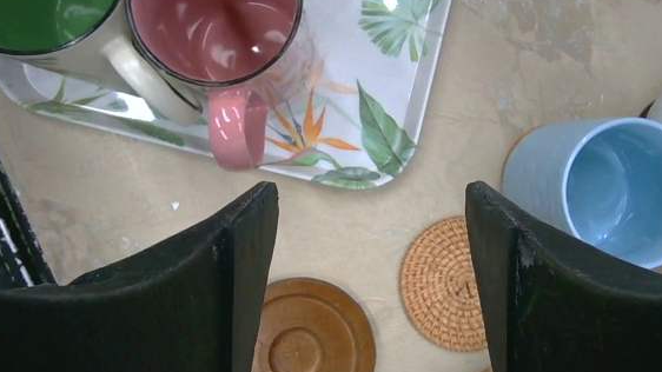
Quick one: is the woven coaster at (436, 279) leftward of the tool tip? no
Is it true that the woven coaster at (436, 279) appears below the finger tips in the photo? yes
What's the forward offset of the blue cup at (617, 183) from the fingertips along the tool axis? roughly 11.3 centimetres
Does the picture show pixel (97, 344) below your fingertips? yes
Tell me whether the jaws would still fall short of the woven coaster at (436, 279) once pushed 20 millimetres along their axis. yes
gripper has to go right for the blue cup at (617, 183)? yes
